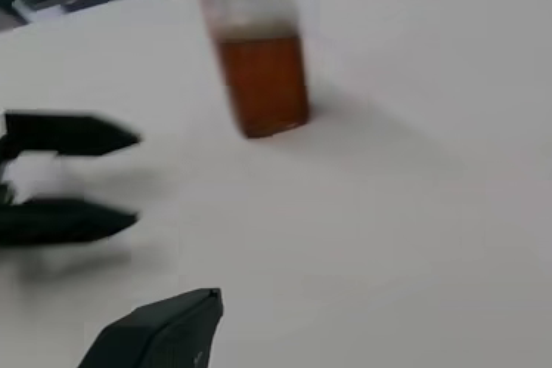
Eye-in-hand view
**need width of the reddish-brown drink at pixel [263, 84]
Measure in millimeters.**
approx. 53mm

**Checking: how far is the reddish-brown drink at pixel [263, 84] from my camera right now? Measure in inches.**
approx. 15.6in

